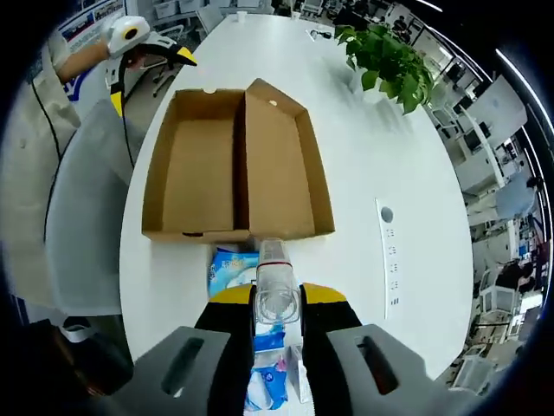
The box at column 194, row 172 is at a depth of 0.336m.
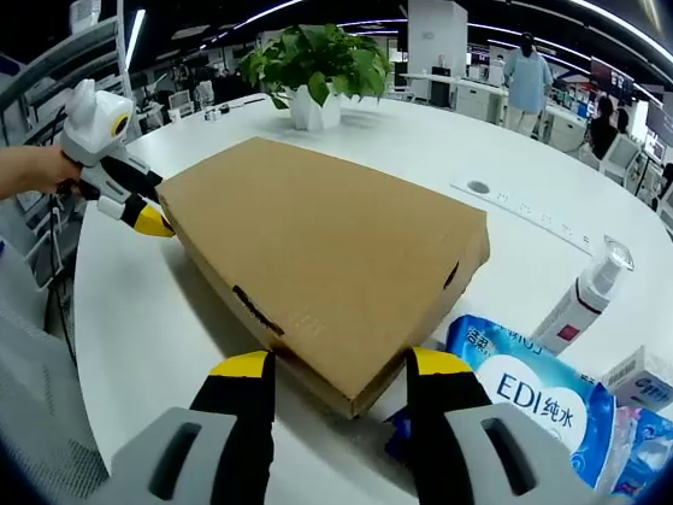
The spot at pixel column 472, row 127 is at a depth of 0.638m.
